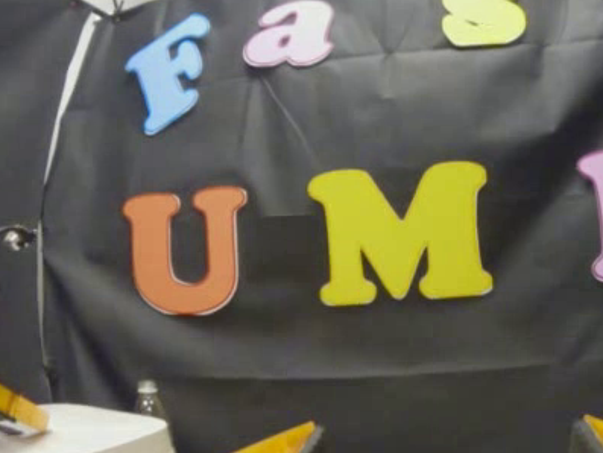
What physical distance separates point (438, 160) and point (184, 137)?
25.27 inches

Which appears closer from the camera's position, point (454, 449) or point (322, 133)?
point (454, 449)

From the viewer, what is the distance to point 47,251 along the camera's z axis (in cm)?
121.6

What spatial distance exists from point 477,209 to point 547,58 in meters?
0.427

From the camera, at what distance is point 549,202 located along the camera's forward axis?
0.889m

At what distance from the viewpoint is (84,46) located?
1433 millimetres

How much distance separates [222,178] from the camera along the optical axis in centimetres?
113.5

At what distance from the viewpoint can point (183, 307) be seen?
1082mm

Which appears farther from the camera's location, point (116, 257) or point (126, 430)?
point (116, 257)

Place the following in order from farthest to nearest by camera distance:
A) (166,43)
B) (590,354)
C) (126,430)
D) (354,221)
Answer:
(166,43) > (354,221) > (590,354) > (126,430)

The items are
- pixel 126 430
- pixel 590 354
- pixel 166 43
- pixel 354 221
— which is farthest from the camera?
pixel 166 43

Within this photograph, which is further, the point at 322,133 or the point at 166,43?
the point at 166,43

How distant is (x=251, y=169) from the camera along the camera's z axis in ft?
3.671

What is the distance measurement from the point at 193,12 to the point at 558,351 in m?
1.411

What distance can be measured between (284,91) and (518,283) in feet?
2.420

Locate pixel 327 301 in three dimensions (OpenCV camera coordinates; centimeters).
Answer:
(5.1, 17.9, 102.1)

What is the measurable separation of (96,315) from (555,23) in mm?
1337

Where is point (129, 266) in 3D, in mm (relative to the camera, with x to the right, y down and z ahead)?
(-431, 106, 1152)

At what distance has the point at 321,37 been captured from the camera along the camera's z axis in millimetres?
1134

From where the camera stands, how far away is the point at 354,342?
39.11 inches

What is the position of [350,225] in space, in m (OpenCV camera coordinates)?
(0.102, -0.002, 1.025)

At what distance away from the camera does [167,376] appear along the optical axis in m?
1.048

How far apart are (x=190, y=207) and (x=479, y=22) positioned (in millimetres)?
837
